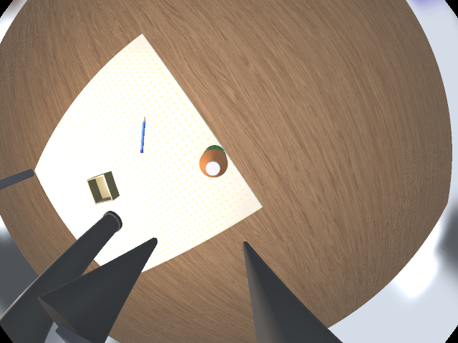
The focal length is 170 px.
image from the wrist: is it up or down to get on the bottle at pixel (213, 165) up
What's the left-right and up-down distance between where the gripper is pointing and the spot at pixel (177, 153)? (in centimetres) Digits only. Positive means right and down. -13.2, -6.8
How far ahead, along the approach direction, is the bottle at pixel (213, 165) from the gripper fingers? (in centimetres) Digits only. 24.0
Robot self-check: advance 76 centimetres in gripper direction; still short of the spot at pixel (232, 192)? no
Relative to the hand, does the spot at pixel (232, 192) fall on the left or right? right
